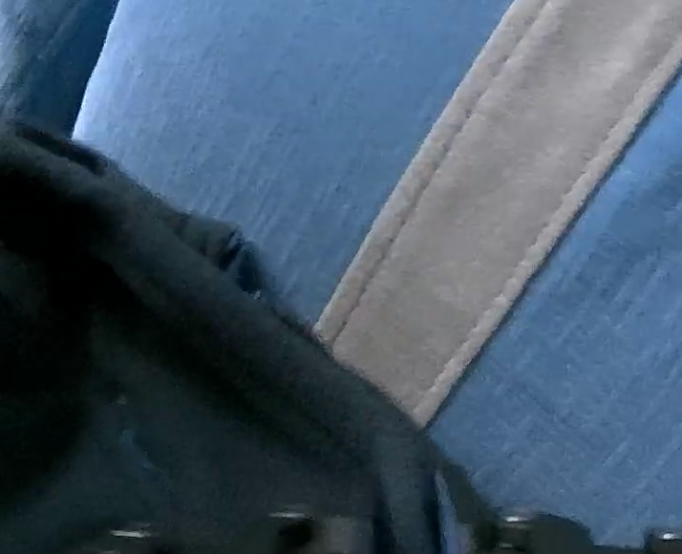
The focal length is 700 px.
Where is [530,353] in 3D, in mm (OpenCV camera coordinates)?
(48, 19, 175)

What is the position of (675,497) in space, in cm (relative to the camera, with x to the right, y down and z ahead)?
(8.4, 5.5, 15.9)

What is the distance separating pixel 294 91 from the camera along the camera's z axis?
0.205 m

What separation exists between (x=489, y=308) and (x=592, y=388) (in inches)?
1.32

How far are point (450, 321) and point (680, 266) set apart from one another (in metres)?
0.062

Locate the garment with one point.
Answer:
[182, 277]

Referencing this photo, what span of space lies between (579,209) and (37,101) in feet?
0.761

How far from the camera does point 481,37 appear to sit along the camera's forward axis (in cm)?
17.6

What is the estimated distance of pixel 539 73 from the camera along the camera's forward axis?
0.554 feet

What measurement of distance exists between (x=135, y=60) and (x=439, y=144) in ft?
0.411

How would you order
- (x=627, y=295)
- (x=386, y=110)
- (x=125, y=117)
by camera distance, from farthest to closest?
1. (x=125, y=117)
2. (x=386, y=110)
3. (x=627, y=295)

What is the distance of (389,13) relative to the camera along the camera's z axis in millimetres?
189

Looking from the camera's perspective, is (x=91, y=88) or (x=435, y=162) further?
(x=91, y=88)

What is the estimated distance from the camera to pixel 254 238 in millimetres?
217

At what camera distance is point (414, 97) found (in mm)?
186

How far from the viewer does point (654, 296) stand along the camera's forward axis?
0.159 m

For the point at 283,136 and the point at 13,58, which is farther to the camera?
the point at 13,58

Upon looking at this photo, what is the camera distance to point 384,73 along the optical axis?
7.49 inches
